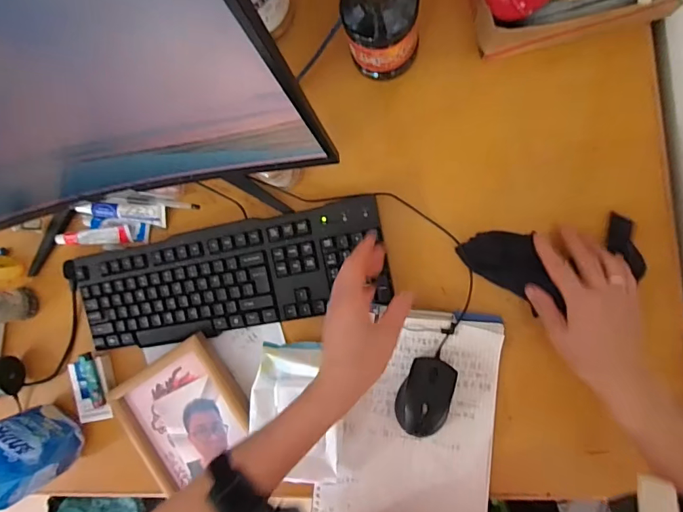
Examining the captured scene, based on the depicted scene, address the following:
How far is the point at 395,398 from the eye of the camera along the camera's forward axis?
584 millimetres

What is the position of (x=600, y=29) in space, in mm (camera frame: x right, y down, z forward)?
(300, -263, 546)

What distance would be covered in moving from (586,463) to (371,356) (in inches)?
13.65

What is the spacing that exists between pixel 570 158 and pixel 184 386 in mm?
587

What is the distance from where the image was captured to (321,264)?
0.579 m

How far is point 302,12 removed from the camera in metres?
0.599

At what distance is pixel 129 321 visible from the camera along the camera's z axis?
0.627 meters

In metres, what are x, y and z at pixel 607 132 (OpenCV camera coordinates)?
(0.312, -0.146, 0.554)

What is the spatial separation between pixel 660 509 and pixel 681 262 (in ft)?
0.997

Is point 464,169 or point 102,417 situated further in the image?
point 102,417

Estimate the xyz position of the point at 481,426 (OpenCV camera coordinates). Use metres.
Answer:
(0.172, 0.214, 0.573)

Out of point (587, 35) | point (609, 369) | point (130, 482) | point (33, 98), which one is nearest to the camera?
point (609, 369)

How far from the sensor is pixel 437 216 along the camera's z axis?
57.8 cm

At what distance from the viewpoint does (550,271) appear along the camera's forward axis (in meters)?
0.509

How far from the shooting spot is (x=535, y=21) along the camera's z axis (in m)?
0.495

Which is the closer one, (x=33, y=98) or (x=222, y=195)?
(x=222, y=195)

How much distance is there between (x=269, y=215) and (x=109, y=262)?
0.244m

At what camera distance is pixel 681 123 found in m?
0.542

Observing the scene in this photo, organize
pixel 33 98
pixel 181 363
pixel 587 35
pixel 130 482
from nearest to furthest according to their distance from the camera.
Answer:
pixel 587 35, pixel 181 363, pixel 130 482, pixel 33 98

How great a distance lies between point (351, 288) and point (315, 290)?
0.141 m

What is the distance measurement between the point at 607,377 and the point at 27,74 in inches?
47.68

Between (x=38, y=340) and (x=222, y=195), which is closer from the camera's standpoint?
(x=222, y=195)

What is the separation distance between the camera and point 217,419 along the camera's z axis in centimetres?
61.4
